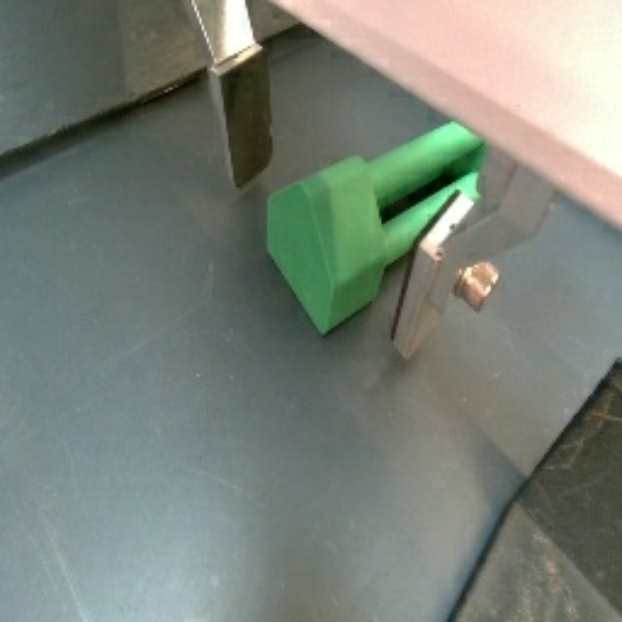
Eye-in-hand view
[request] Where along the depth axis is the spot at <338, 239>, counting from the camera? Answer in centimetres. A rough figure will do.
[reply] Roughly 12 centimetres from the viewpoint.
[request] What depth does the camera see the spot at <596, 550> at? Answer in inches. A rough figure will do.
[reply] It's 4 inches away.
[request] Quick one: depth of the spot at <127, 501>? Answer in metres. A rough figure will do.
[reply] About 0.11 metres.
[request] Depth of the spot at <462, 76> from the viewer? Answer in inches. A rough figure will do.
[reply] Its depth is about 3 inches.
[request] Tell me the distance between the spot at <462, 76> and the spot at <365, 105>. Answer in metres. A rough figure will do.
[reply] Best guess: 0.16 metres.
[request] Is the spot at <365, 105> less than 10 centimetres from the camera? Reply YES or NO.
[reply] NO
